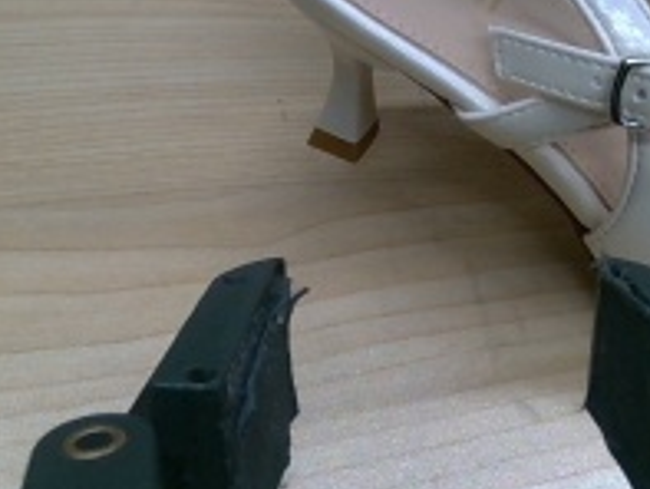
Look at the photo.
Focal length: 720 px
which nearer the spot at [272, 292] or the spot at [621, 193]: The spot at [272, 292].
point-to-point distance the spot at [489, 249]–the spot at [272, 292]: 10.2 centimetres.
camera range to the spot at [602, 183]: 14.7 centimetres.
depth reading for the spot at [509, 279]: 17.9 centimetres.
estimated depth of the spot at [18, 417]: 15.5 centimetres.
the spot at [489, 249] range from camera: 18.4 centimetres.
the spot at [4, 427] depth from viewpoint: 15.3 centimetres.
